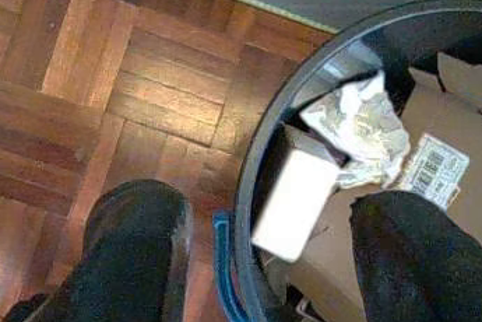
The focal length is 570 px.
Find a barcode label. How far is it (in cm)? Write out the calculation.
Position in the image: (436, 167)
Endpoints: (411, 160), (457, 183)
Size in the image = √((457 − 411)² + (183 − 160)²) = 51 px
Real size ≈ 4.0 cm
Distance from the camera = focal length × real size / size in the image = 570 × 4.0 / 51 = 44.7 cm
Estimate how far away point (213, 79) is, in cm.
61.2
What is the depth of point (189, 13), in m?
0.61
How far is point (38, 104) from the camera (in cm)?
60.3
